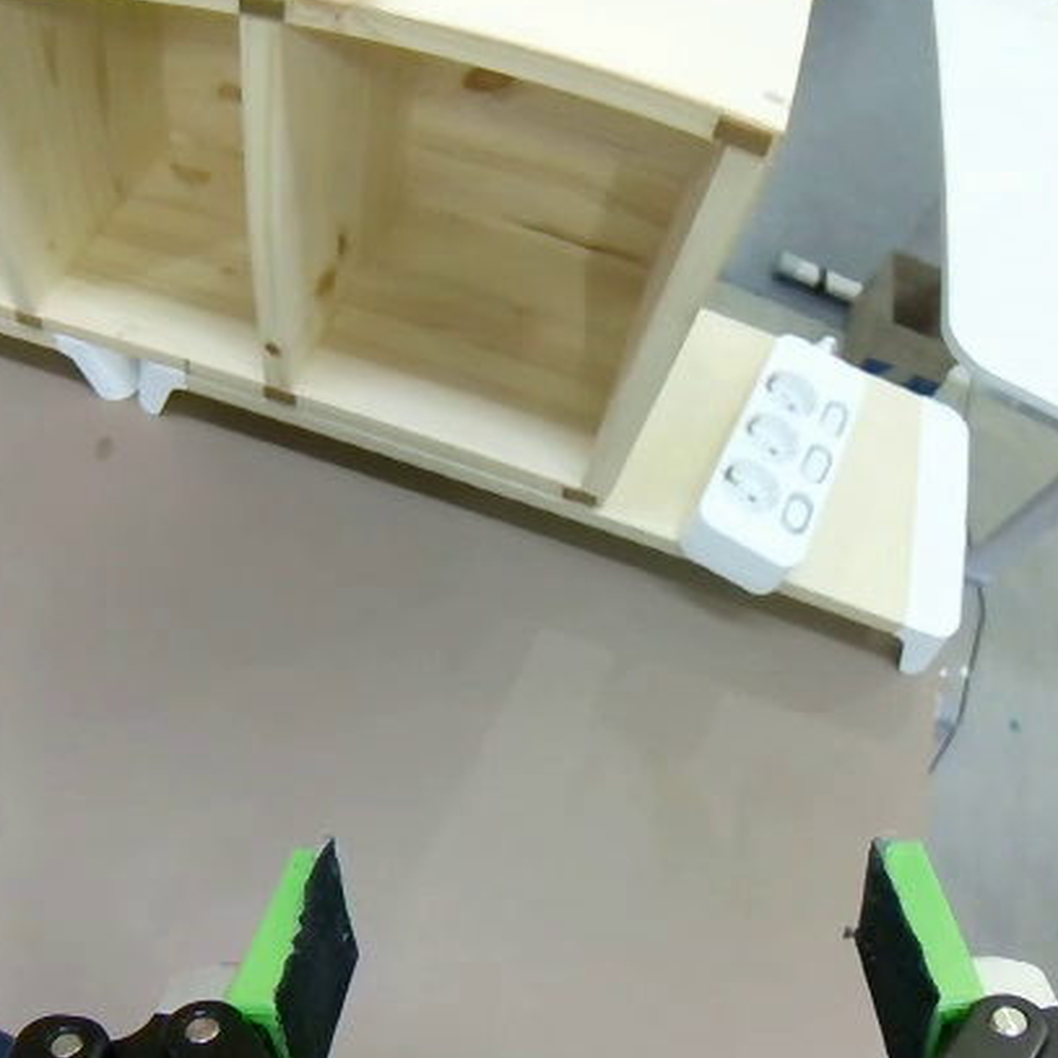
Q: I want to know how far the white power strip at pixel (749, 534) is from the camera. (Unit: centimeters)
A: 53.0 centimeters
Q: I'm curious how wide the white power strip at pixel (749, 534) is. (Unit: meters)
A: 0.069 meters
